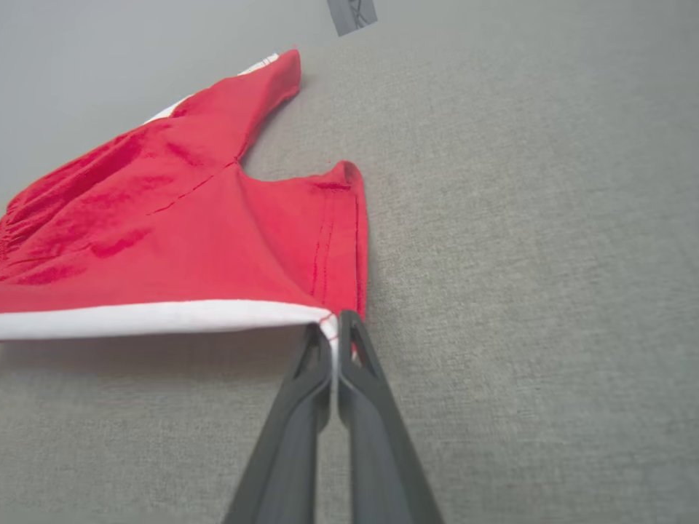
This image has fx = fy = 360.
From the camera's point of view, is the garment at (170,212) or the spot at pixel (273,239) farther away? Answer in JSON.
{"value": "garment at (170,212)"}
